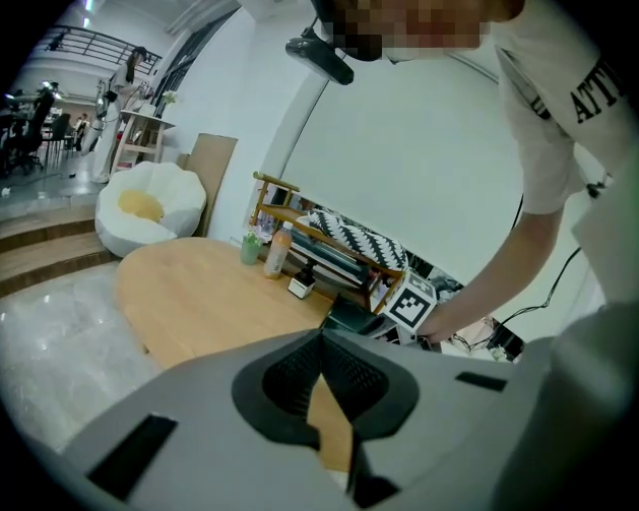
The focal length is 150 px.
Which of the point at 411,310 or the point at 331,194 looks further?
the point at 331,194

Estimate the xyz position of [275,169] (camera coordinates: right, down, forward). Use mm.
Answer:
(-333, -657, 1054)

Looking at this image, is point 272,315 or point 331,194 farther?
point 331,194

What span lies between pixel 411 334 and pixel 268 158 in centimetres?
120.5

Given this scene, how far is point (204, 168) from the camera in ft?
3.470

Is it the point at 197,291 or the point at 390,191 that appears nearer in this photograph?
the point at 197,291

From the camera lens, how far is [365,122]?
33.20 inches

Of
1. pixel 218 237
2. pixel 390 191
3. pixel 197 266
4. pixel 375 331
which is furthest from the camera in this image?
pixel 218 237

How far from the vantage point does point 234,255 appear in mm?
595

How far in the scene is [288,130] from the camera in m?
0.927

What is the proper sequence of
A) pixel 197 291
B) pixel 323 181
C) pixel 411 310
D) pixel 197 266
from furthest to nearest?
pixel 323 181
pixel 197 266
pixel 197 291
pixel 411 310

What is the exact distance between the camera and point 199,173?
1.078m

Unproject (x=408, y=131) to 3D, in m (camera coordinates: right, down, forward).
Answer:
(0.597, -0.837, 0.773)

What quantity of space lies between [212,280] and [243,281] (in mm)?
99

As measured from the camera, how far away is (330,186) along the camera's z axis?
1.036 m

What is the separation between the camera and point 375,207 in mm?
981

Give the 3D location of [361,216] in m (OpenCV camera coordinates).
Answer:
(0.289, -0.270, 1.027)

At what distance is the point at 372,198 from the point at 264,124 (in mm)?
918

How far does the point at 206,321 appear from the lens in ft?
0.993

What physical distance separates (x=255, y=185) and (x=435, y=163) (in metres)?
1.238

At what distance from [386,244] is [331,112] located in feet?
3.582

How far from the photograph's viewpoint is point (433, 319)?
224 millimetres

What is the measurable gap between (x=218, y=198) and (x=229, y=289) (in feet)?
3.446
